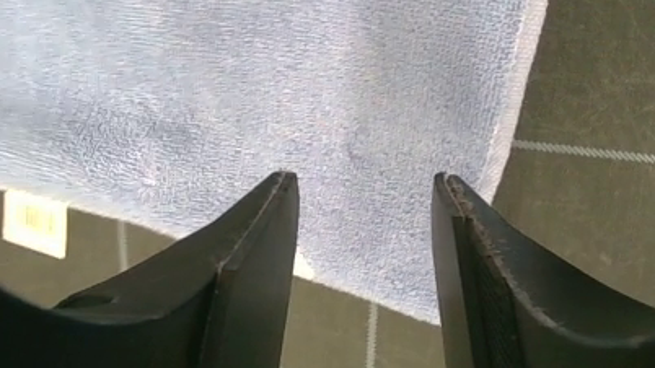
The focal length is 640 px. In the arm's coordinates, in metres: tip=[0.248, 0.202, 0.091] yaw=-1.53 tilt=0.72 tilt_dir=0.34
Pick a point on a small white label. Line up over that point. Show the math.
Small white label: at (33, 220)
Spot straight below the gripper: (406, 139)
Error right in the image ≈ -0.168 m
Error up in the image ≈ -0.052 m
Image right, in the arm's axes = (cos(yaw), sin(yaw)) = (cos(-1.53), sin(-1.53)) = (0.041, -0.999)
Image up, in the arm's axes = (-sin(yaw), cos(yaw)) = (0.999, 0.041)
Move = error right · image right + error up · image up = -0.168 · (0.041, -0.999) + (-0.052) · (0.999, 0.041) = (-0.059, 0.166) m
Target = tip + move = (0.248, 0.202) + (-0.059, 0.166) = (0.189, 0.368) m
Length of the move = √((-0.059)² + 0.166²) = 0.176 m
Lined up to begin with (within 0.02 m)? 0.176 ≥ 0.02, so no
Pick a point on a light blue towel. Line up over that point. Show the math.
Light blue towel: at (116, 48)
Spot straight below the gripper: (406, 139)
Error right in the image ≈ -0.103 m
Error up in the image ≈ 0.025 m
Image right, in the arm's axes = (cos(yaw), sin(yaw)) = (cos(-1.53), sin(-1.53)) = (0.041, -0.999)
Image up, in the arm's axes = (-sin(yaw), cos(yaw)) = (0.999, 0.041)
Move = error right · image right + error up · image up = -0.103 · (0.041, -0.999) + 0.025 · (0.999, 0.041) = (0.021, 0.104) m
Target = tip + move = (0.248, 0.202) + (0.021, 0.104) = (0.269, 0.306) m
Length of the move = √(0.021² + 0.104²) = 0.106 m
Lined up to begin with (within 0.02 m)? 0.106 ≥ 0.02, so no
